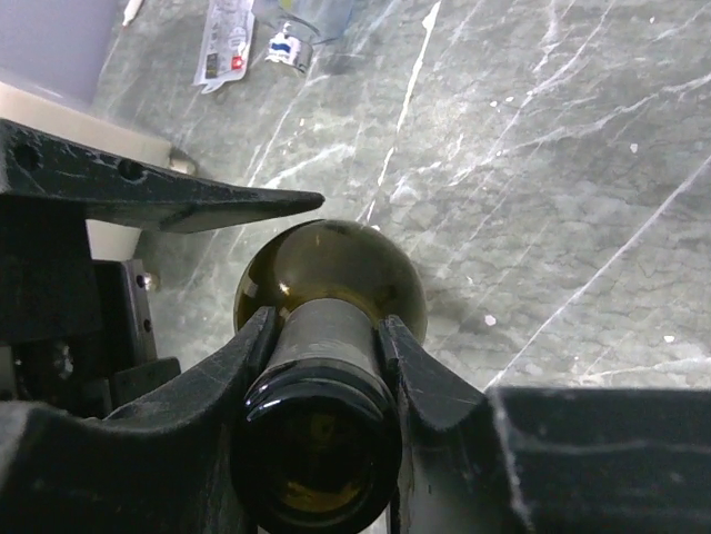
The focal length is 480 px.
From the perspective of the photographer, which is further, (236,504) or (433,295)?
(433,295)

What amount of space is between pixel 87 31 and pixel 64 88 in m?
0.084

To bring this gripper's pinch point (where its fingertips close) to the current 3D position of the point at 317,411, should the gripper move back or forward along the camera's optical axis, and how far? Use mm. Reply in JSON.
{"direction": "back", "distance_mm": 59}

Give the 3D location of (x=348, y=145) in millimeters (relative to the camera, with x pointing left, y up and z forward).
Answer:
(6, 99, 392)

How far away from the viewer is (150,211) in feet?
0.545

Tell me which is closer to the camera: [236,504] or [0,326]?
[236,504]

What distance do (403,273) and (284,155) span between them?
0.917ft

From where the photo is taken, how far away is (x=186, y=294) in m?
0.493

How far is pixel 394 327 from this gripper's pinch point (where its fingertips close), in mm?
26

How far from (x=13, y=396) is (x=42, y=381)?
12 mm

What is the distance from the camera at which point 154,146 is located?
17.88 inches

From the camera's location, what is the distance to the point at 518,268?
1.001 feet

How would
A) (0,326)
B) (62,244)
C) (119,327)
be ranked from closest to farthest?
(0,326)
(62,244)
(119,327)

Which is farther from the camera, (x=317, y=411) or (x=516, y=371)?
(x=516, y=371)

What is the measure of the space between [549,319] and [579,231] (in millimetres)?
55

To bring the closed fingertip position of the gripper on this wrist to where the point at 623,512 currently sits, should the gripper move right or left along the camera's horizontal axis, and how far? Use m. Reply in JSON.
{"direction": "right", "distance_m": 0.023}

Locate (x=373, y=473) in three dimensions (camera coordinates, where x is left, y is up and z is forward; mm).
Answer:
(-3, -40, 93)

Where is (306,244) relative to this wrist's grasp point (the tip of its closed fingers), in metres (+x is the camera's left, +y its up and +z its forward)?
(0.012, 0.026, 0.031)

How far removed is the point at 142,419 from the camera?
69 mm

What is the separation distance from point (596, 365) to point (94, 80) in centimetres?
70.5

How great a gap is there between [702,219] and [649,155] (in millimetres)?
45

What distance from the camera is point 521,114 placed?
1.030 feet

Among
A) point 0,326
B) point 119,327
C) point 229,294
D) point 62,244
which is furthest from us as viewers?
point 229,294

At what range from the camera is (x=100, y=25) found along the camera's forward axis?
0.660m

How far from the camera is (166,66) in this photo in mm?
559

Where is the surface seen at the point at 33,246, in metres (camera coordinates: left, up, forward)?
(0.097, 0.006, 0.144)

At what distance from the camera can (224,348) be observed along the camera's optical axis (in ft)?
0.364
